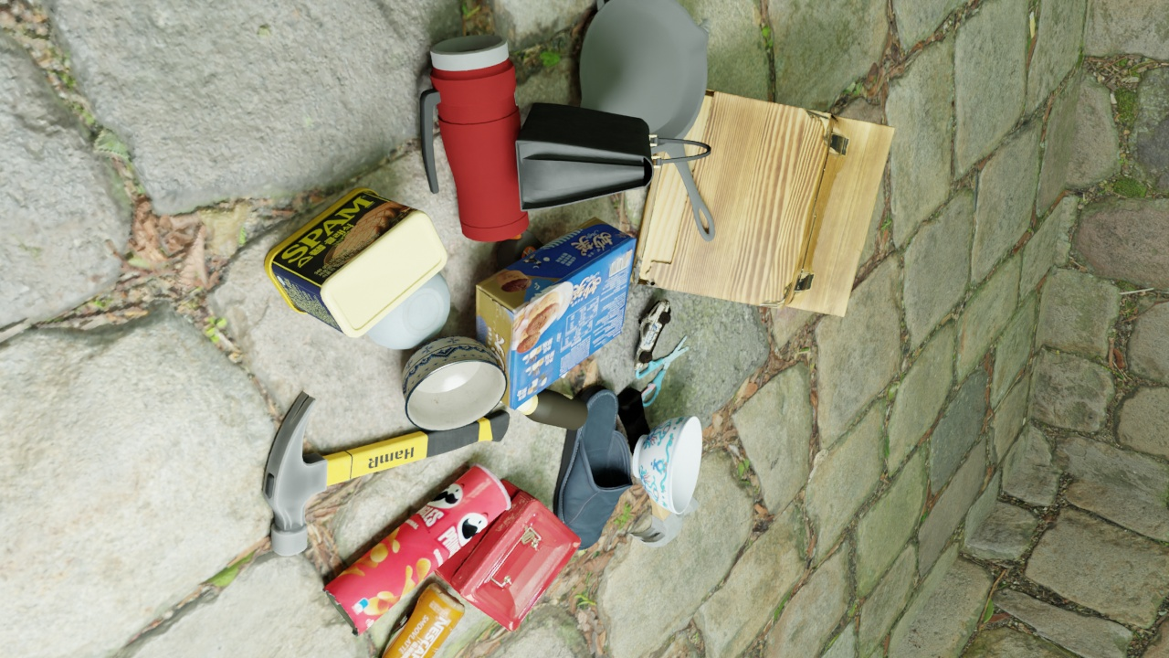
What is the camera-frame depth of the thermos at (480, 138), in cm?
87.3
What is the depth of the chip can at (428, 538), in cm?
99.8
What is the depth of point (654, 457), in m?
1.319
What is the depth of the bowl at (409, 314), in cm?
90.5
